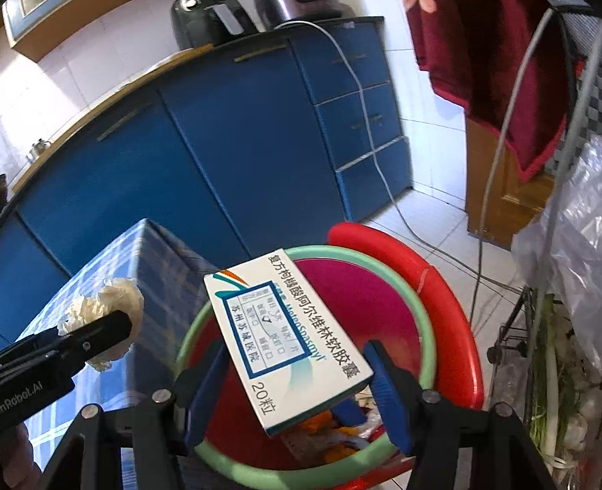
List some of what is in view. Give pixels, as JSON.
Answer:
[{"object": "clear plastic bag", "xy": [588, 256]}]

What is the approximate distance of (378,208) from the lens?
1.052 m

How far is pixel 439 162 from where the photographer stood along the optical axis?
3.028 ft

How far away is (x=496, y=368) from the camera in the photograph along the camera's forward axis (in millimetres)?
438

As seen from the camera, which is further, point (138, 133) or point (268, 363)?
point (138, 133)

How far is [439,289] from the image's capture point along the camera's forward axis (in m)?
0.209

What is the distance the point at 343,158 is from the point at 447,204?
1.644 ft

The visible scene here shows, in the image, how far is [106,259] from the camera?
346 mm

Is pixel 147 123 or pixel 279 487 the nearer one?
pixel 279 487

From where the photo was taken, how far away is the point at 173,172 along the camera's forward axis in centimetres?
59.1

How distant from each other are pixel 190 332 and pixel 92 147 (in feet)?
1.717

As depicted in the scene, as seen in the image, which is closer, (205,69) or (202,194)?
(205,69)

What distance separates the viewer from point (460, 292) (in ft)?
2.274

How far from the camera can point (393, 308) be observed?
257mm

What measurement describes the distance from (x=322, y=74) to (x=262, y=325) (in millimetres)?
805

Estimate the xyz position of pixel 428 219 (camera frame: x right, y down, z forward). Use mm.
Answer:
(498, -110, 956)

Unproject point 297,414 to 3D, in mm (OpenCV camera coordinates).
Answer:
(-1, 62, 83)

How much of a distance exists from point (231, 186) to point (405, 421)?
2.304ft
